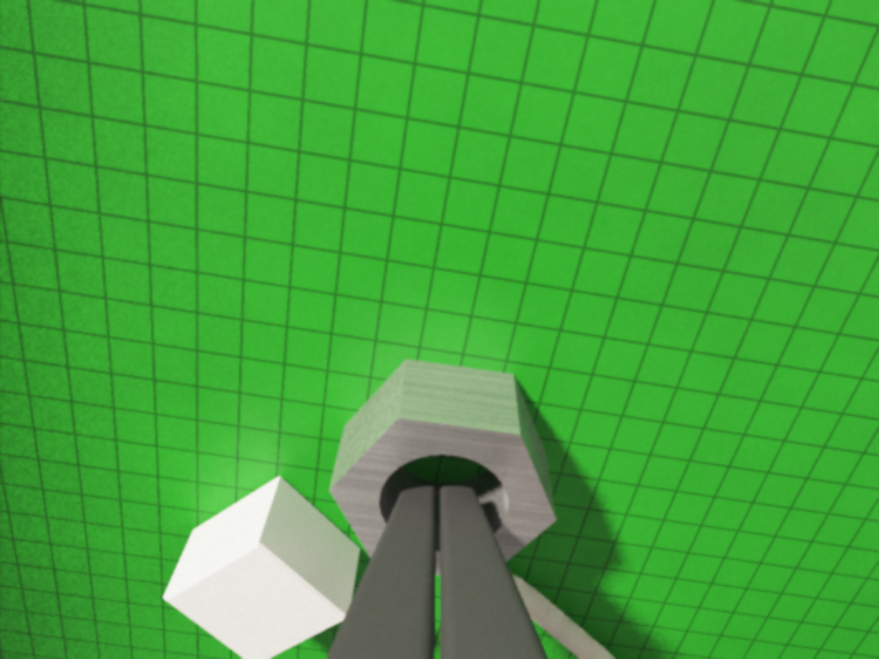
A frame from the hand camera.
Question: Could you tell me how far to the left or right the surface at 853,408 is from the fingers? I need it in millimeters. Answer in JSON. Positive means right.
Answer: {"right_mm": 86}

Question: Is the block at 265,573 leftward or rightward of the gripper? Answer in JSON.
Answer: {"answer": "left"}

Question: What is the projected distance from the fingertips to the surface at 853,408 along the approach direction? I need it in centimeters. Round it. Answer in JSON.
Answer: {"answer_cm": 1}

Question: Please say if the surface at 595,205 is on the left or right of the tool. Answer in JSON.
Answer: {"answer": "right"}

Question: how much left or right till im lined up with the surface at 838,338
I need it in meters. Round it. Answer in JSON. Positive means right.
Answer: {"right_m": 0.08}

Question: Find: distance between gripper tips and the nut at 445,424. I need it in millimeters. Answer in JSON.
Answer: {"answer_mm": 22}

